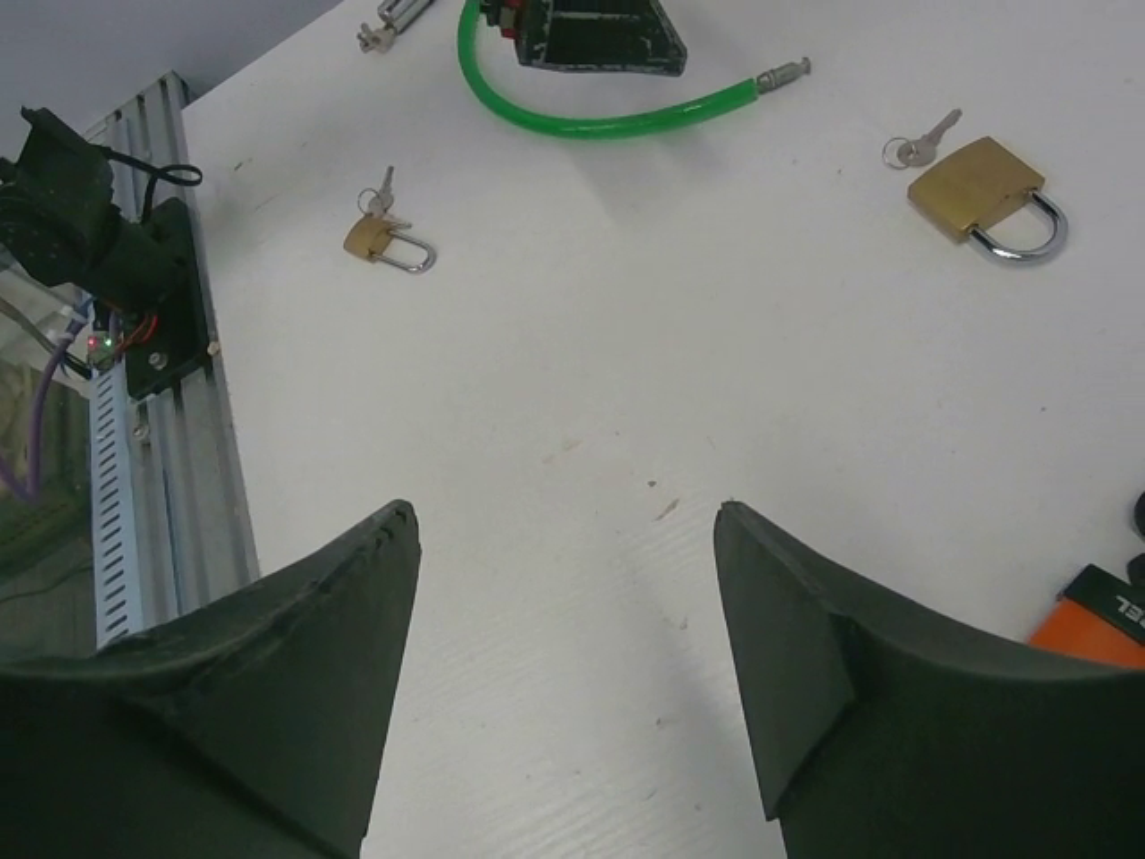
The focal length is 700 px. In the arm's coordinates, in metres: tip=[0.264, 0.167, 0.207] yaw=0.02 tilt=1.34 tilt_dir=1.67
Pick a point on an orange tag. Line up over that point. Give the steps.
Orange tag: pixel (1088, 612)
Going straight down, the gripper lands at: (711, 648)
Offset right in the picture ≈ 0.142 m
Offset up in the picture ≈ 0.001 m
Picture right, in the arm's axes = (cos(yaw), sin(yaw)) = (cos(0.02), sin(0.02)) = (1.000, 0.020)
Picture up, in the arm's axes = (-sin(yaw), cos(yaw)) = (-0.020, 1.000)
Move = offset right * picture right + offset up * picture up = 0.142 * (1.000, 0.020) + 0.001 * (-0.020, 1.000) = (0.142, 0.004) m
Goal = tip + move = (0.264, 0.167) + (0.142, 0.004) = (0.406, 0.171) m
Distance to move = sqrt(0.142^2 + 0.004^2) = 0.142 m
Lined up before the move (within 0.02 m)? 0.142 >= 0.02, so no
